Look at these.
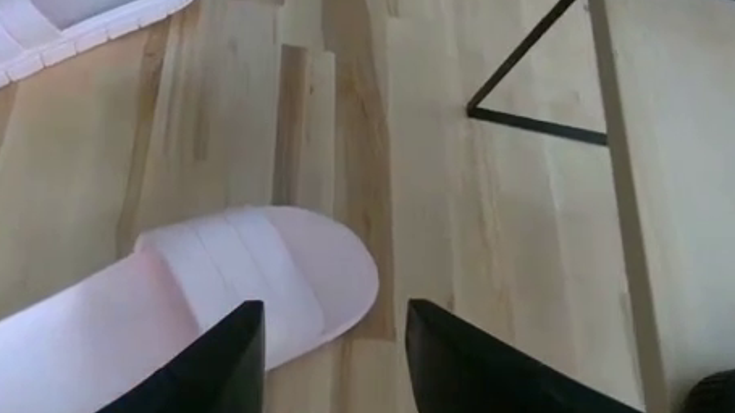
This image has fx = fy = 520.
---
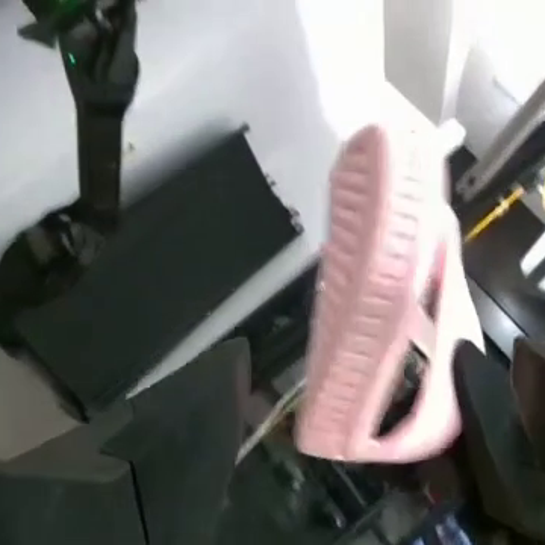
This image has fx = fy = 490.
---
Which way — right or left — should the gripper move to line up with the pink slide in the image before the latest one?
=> left
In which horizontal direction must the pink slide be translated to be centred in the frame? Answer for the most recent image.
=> left
